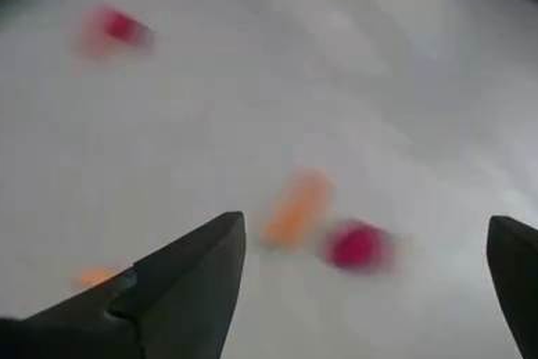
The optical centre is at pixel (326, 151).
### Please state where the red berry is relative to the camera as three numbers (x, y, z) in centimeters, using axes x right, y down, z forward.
(1.7, 5.3, 25.6)

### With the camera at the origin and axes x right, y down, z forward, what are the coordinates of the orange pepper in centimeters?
(-2.0, 3.8, 30.2)

